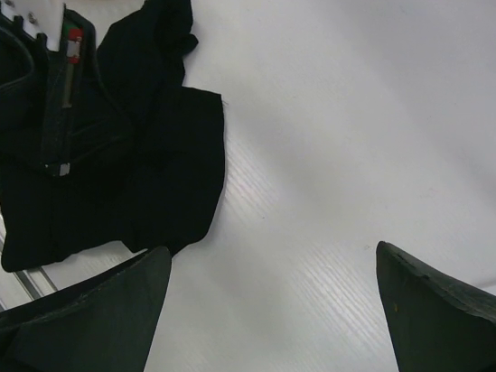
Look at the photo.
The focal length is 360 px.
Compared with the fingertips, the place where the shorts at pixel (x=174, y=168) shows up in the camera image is higher.
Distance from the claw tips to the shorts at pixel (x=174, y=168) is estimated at 8.1 inches.
